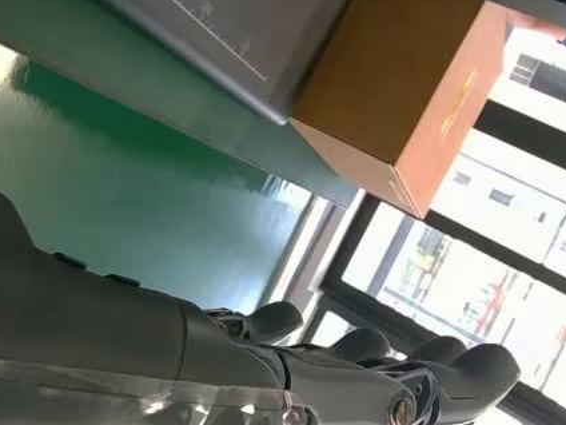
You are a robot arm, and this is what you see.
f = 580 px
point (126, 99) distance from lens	34.7 cm.
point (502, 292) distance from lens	220.5 cm.
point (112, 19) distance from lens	30.8 cm.
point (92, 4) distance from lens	29.5 cm.
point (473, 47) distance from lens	45.1 cm.
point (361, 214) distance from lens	245.2 cm.
